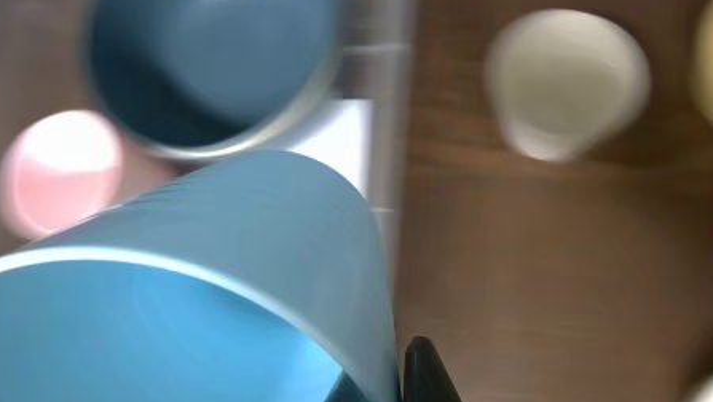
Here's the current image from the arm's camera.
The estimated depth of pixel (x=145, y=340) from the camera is one hundred thirty-three millimetres.
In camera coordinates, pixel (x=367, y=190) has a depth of three hundred seventy millimetres.
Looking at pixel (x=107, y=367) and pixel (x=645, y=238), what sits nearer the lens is pixel (x=107, y=367).
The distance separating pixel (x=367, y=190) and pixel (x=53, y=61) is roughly two hundred fifty-two millimetres.
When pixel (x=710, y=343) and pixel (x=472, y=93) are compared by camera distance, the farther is pixel (x=472, y=93).
